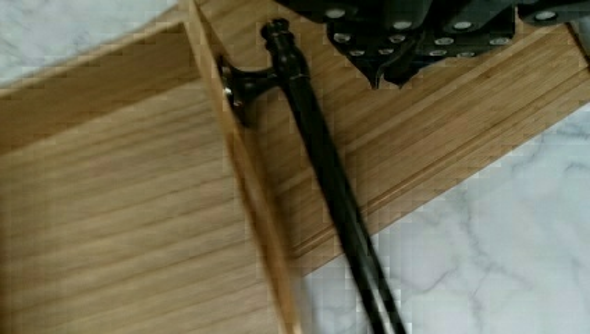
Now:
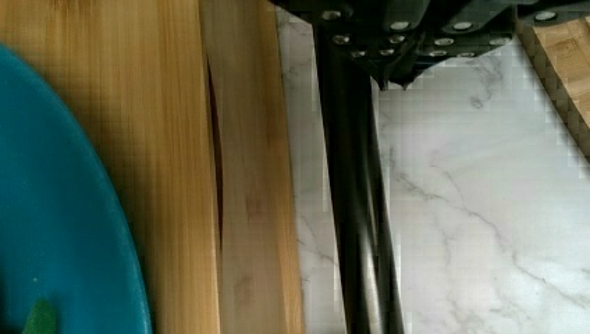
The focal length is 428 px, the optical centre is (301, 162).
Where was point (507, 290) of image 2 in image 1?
out of view
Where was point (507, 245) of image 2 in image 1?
out of view
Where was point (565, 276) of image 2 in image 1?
out of view
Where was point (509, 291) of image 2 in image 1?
out of view
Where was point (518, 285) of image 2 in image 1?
out of view
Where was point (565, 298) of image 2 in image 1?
out of view
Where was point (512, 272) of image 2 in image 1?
out of view
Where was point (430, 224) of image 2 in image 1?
out of view
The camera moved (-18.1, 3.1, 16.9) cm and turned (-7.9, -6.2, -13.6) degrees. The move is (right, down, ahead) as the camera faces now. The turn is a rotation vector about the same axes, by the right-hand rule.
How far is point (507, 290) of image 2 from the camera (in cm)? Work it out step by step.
Same point in image 1: out of view, so can't triangulate
Depth by eye ~ 21.5 cm
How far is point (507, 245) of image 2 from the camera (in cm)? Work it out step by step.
Same point in image 1: out of view, so can't triangulate
Depth by eye ~ 21.4 cm
